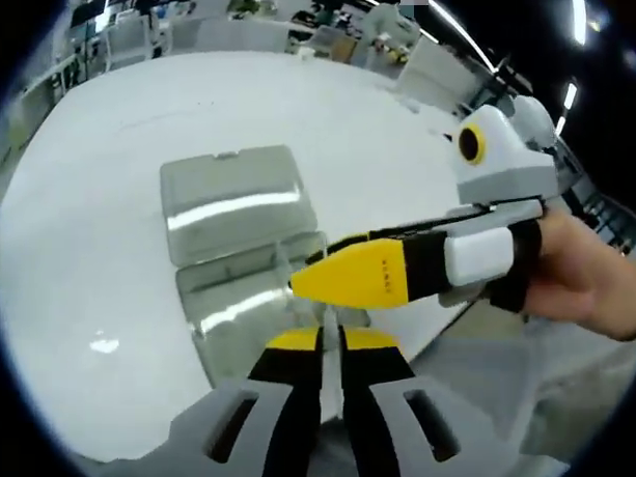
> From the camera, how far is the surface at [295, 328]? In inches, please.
8.9 inches
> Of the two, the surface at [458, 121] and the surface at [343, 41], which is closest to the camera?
the surface at [458, 121]
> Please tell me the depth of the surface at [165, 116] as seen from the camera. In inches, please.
13.1 inches
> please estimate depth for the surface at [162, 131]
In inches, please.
12.3 inches
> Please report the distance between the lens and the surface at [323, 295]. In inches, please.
3.5 inches
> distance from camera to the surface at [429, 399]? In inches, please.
1.8 inches
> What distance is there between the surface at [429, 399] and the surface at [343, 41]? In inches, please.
128.0 inches
